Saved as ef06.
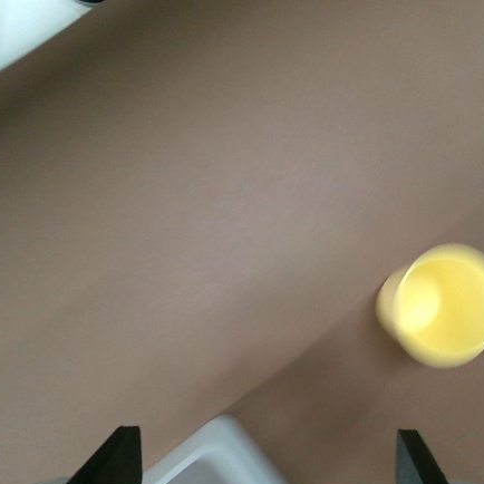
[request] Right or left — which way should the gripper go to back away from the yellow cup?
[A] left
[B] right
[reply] [A] left
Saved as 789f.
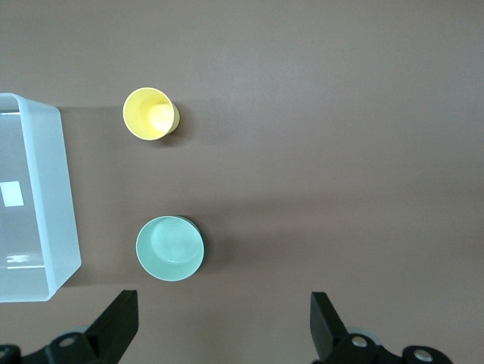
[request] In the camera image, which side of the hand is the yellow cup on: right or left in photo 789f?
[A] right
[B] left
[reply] [B] left
